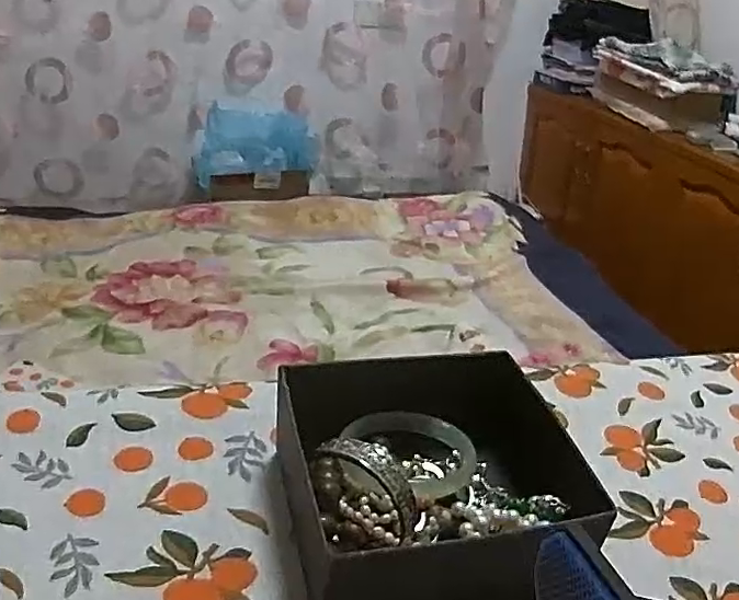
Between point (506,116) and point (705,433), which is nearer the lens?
That would be point (705,433).
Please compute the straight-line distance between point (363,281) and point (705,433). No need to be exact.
approx 86 centimeters
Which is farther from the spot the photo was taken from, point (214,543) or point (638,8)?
Point (638,8) is further.
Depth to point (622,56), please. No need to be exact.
It's roughly 179 centimeters from the lens.
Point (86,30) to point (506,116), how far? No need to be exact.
My estimate is 145 centimeters.
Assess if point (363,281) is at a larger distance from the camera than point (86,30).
no
